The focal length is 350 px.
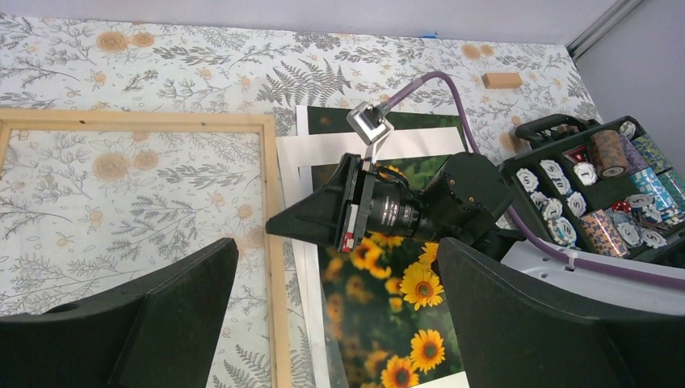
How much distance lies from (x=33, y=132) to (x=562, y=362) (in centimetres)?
56.8

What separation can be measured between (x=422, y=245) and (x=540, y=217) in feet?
0.573

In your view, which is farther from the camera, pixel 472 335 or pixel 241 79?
pixel 241 79

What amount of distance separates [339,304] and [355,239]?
0.124 metres

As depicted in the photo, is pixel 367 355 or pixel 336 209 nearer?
pixel 336 209

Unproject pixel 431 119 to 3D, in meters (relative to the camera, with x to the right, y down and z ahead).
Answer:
(0.147, -0.132, 0.583)

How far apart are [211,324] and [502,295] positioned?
0.309 ft

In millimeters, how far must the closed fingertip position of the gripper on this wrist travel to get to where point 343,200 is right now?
207

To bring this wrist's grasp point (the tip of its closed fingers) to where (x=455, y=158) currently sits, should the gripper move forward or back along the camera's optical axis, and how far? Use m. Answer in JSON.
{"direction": "forward", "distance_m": 0.168}

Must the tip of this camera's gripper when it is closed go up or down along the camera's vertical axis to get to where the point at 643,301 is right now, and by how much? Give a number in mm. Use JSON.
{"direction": "down", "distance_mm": 52}

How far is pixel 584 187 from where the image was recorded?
536 mm

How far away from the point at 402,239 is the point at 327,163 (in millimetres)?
152

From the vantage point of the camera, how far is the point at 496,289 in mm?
94

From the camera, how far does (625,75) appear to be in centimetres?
70.2

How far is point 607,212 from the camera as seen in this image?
21.05 inches

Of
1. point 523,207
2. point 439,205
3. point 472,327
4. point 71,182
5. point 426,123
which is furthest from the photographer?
point 426,123

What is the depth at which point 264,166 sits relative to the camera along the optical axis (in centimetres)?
47.4

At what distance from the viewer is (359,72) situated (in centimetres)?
58.6

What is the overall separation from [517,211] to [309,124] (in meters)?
0.336

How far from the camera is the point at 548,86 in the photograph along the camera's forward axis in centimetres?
68.9

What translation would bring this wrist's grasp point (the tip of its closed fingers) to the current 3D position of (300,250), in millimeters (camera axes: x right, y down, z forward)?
(-53, 49, 298)

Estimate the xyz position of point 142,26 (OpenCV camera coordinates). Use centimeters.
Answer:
(-30.5, -26.0, 52.0)

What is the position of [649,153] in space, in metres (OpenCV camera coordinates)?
(0.519, -0.075, 0.584)

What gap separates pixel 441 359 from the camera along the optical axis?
436 mm

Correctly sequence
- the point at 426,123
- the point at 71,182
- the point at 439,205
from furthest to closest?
the point at 426,123
the point at 71,182
the point at 439,205

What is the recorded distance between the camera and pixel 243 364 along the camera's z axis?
0.385 metres

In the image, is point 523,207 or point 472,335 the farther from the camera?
point 523,207
